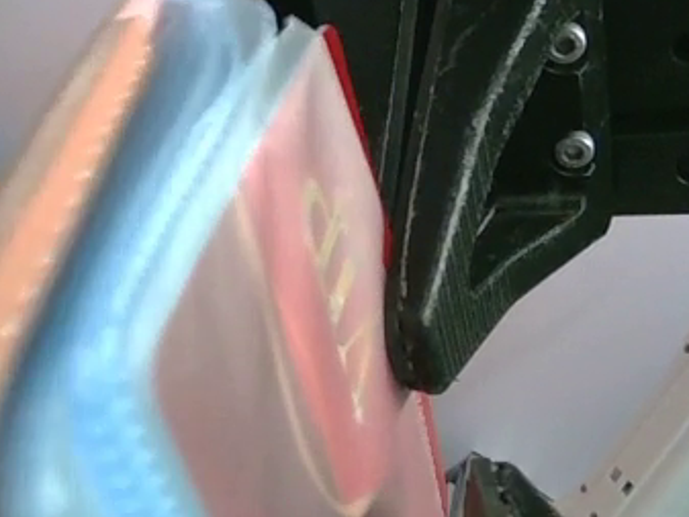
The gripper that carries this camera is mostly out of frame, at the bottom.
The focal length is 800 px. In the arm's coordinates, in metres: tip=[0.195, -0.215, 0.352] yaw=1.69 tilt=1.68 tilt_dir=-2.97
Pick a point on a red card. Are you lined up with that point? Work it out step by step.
Red card: pixel (309, 332)
Going straight down, the gripper lands at: (350, 504)
Gap right in the picture ≈ -0.017 m
Gap up in the picture ≈ -0.015 m (measured parallel to the ground, though from here the point appears above the landing spot)
Picture right, in the arm's axes = (cos(yaw), sin(yaw)) = (cos(1.69), sin(1.69)) = (-0.119, 0.993)
Picture up, in the arm's axes = (-sin(yaw), cos(yaw)) = (-0.993, -0.119)
Move = gap right · picture right + gap up · picture up = -0.017 · (-0.119, 0.993) + (-0.015) · (-0.993, -0.119) = (0.017, -0.015) m
Goal = tip + move = (0.195, -0.215) + (0.017, -0.015) = (0.212, -0.230) m
Length of the move = √(0.017² + (-0.015)²) = 0.023 m
Lined up (within 0.02 m)? 0.023 ≥ 0.02, so no
